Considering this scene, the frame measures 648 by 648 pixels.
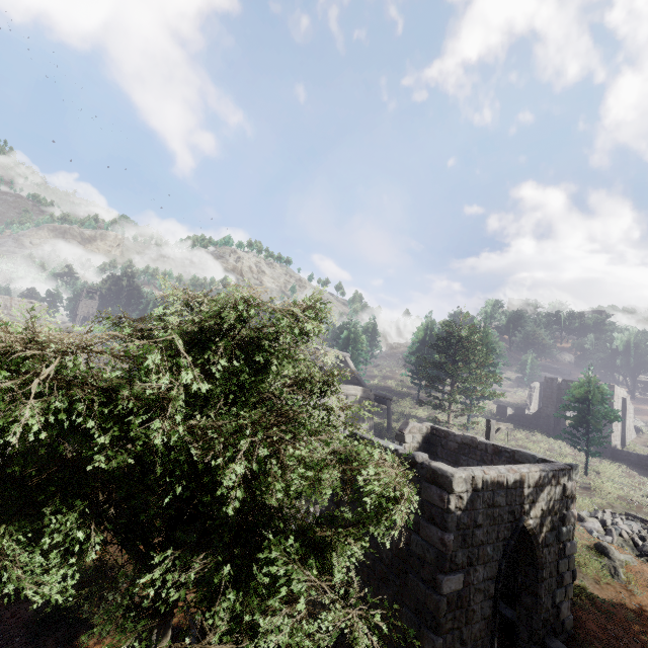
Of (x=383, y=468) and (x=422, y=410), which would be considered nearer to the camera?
(x=383, y=468)

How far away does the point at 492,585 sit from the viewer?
25.8ft

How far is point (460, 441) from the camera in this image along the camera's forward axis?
44.0 feet

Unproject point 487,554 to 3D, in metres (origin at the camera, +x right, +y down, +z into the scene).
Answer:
(3.95, 5.57, 7.83)

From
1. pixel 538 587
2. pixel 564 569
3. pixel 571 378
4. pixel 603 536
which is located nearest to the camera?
pixel 538 587

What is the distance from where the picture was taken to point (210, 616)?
13.2 ft

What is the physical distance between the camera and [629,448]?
1342 inches

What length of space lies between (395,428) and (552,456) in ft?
43.5

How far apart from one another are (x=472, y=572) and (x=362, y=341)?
106 feet

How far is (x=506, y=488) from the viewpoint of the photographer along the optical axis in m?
8.31

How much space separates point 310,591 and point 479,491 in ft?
18.4

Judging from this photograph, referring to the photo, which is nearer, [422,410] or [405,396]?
[422,410]

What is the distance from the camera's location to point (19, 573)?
392 centimetres

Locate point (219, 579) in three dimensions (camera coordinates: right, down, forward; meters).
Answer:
(-1.38, 3.37, 4.27)

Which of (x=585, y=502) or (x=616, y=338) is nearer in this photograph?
(x=585, y=502)

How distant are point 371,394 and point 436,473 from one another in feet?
63.5

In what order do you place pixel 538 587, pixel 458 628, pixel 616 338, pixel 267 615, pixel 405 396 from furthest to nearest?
pixel 616 338 > pixel 405 396 > pixel 538 587 > pixel 458 628 > pixel 267 615

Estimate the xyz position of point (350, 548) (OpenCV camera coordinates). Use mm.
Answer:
(338, 2826, 4082)

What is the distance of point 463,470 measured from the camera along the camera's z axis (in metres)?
7.74

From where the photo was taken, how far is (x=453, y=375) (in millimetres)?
24531

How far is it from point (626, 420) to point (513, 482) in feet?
122

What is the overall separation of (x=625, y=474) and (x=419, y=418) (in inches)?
657

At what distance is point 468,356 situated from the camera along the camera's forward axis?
25422 millimetres
